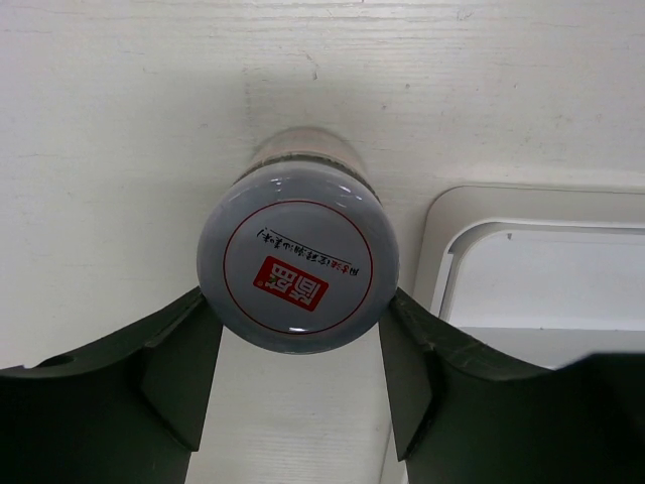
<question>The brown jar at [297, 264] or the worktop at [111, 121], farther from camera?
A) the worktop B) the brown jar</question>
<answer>A)</answer>
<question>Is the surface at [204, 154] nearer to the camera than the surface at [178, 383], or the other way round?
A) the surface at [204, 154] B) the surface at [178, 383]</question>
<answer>B)</answer>
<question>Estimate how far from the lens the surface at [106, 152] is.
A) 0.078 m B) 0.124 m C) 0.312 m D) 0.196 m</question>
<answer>D)</answer>
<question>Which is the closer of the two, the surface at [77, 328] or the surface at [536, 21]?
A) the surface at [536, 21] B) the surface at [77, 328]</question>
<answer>A)</answer>
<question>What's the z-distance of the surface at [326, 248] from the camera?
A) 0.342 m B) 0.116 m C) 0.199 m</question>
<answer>B)</answer>
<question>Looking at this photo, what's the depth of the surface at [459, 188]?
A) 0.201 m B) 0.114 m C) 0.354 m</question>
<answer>A)</answer>
